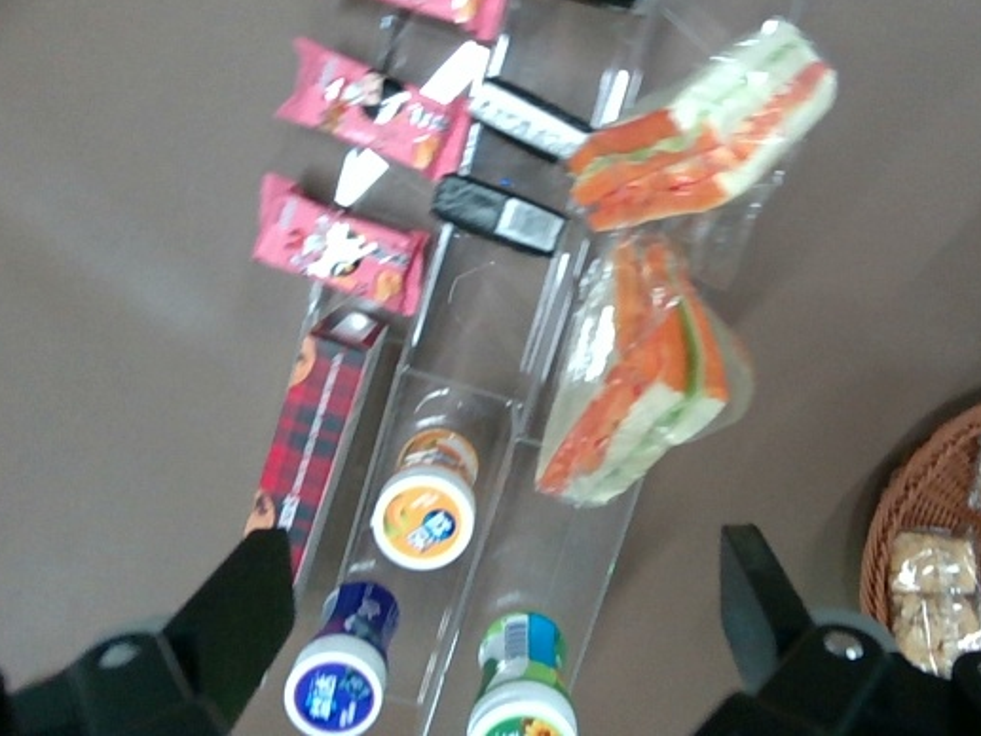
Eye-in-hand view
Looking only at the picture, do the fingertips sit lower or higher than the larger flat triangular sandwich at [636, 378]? lower
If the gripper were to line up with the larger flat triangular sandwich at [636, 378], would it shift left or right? right
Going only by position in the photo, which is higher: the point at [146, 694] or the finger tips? the finger tips
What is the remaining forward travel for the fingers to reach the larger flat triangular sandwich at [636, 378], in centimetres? roughly 16.0 cm
